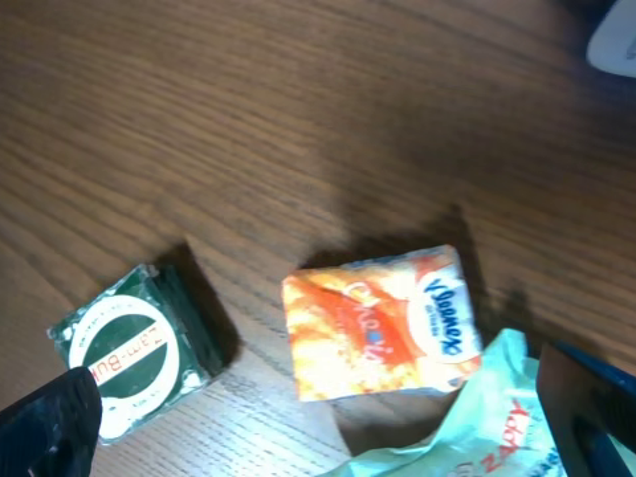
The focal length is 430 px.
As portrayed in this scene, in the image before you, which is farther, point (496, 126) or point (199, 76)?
point (199, 76)

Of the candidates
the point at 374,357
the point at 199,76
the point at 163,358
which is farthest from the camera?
the point at 199,76

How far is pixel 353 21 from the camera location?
207 millimetres

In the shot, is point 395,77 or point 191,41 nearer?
point 395,77

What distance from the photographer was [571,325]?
0.599 ft

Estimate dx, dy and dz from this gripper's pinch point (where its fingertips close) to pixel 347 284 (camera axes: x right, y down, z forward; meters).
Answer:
(0.015, -0.016, 0.080)

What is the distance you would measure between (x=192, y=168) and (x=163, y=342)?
0.087 metres

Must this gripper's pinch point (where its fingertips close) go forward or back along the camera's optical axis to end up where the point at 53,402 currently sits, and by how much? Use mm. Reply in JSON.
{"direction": "back", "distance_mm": 21}

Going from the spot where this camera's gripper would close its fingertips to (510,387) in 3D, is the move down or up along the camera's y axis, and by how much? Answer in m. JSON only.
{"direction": "down", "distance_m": 0.021}

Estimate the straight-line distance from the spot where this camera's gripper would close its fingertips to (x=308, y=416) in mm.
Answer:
116

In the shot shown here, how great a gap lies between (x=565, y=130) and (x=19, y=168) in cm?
28.2

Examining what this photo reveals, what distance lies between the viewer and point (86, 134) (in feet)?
0.757

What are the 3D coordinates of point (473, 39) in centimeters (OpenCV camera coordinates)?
(7.1, -9.1, 19.6)

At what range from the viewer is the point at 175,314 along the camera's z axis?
193mm

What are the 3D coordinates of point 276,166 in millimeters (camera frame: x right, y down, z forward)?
(-21, -35, 210)

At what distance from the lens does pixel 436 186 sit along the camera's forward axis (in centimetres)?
19.6

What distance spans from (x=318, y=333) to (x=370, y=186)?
2.87 inches

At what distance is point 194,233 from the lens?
0.708ft

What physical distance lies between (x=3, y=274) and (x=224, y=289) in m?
0.134

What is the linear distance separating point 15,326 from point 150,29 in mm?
180

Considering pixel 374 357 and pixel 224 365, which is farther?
pixel 224 365

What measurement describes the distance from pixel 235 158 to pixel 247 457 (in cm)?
14.6

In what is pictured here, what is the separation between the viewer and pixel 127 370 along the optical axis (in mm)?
192

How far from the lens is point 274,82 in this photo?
0.213 metres

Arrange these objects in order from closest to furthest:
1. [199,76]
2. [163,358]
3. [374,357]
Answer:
[374,357] < [163,358] < [199,76]

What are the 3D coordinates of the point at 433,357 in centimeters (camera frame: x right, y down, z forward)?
(4.4, 4.5, 16.3)

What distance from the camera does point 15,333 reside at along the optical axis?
0.761 feet
